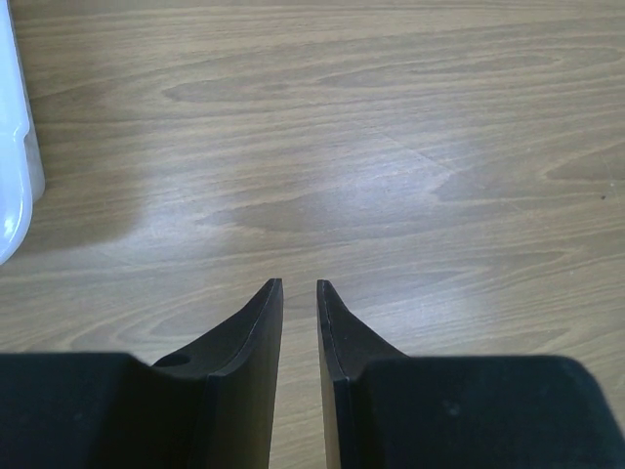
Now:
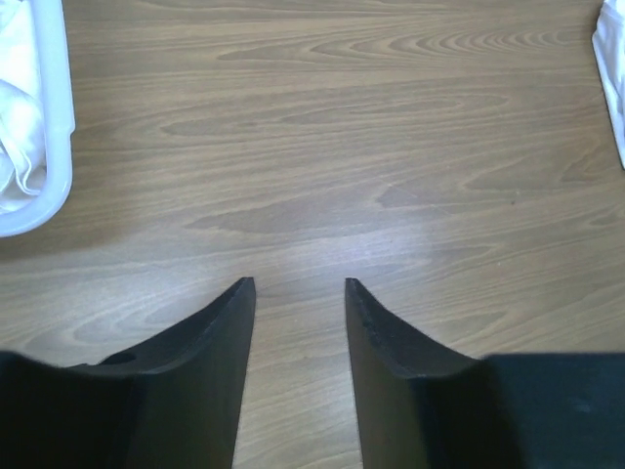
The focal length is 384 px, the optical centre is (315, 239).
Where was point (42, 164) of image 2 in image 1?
out of view
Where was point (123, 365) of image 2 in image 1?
on the gripper
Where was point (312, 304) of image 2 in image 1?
hidden
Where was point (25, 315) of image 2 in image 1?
[13, 324]
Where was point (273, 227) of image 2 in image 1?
[303, 224]
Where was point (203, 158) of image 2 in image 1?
[217, 134]
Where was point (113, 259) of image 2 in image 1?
[110, 261]
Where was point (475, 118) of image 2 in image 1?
[575, 81]
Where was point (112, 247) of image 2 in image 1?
[108, 247]
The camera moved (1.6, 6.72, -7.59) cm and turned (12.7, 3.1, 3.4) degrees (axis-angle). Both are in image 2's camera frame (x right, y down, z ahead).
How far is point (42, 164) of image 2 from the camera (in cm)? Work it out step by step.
Match in image 1: out of view, so can't triangulate
Estimated depth ~ 26.4 cm
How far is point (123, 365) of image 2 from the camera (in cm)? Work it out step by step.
Match in image 1: it moves with the camera, so can't triangulate
Estimated depth ~ 6.7 cm
